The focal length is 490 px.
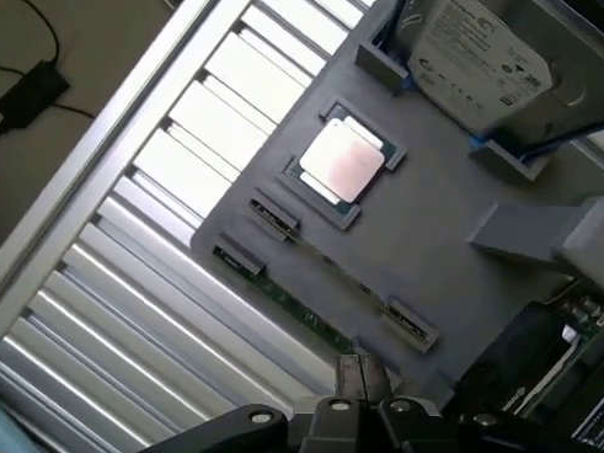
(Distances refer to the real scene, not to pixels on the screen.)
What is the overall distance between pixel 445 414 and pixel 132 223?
0.767ft

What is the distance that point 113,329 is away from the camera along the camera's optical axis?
33.6cm

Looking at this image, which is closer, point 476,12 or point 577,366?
point 476,12

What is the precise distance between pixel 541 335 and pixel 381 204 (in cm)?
12.1

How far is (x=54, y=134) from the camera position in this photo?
1212mm

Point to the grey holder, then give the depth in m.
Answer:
[420,239], 0.311 m

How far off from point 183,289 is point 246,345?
0.057 meters

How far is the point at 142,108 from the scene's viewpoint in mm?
334

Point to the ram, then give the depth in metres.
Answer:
[297, 300], 0.310 metres

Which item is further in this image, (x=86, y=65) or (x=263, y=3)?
(x=86, y=65)

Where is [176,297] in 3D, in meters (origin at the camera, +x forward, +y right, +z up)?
(0.332, -0.085, -0.048)

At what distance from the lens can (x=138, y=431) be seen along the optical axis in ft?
1.102

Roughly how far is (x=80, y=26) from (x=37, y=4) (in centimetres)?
12.3

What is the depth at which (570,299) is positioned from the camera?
10.12 inches

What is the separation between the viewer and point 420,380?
1.021 feet

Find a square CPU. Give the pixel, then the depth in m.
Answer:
(342,163), 0.299 m

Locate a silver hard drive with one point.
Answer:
(493, 47)

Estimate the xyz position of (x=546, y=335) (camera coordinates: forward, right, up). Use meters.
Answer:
(0.243, 0.126, -0.056)

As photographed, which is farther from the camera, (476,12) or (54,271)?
(54,271)

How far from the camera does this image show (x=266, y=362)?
1.077 feet

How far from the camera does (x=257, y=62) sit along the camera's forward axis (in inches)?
12.71
